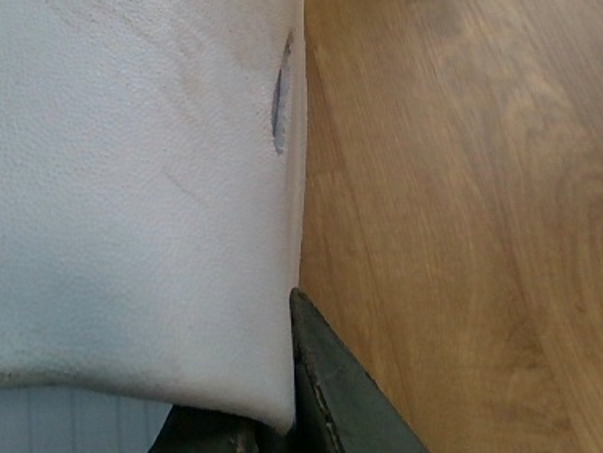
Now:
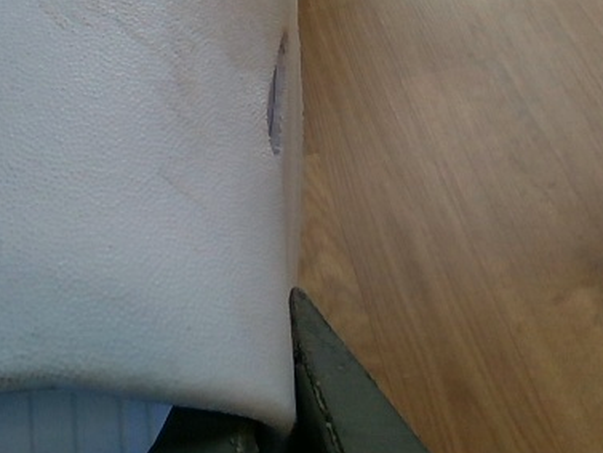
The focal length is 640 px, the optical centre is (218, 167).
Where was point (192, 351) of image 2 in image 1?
moved
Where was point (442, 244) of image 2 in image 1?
[452, 209]
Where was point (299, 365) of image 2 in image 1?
on the gripper
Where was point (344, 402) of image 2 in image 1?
on the gripper
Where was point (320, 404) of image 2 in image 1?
on the gripper
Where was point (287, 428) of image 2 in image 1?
on the gripper
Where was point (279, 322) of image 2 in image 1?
on the gripper
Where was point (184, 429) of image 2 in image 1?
on the gripper
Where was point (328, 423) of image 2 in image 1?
on the gripper
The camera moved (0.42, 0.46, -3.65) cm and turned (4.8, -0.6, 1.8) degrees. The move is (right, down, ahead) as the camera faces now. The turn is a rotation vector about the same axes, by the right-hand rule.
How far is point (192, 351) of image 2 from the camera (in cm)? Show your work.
Same point in image 1: it moved, so can't triangulate
Estimated depth ≈ 6.8 cm
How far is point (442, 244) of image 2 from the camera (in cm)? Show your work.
Same point in image 1: (452, 209)
Lens distortion: small
Corrected for the turn = (452, 209) rotated by (-4.8, 0.6, -1.8) degrees = (464, 256)
Parallax in x = 464 - 442 = 22 px
Pixels from centre = 464 - 218 = 246 px
Depth = (focal length × move right - pixels from centre × move ahead) / parallax = (640 × 0.42 - 246 × (-3.65)) / 22 = (268.8 - (-897.9)) / 22 = 1166.7 / 22 = 53.0 cm
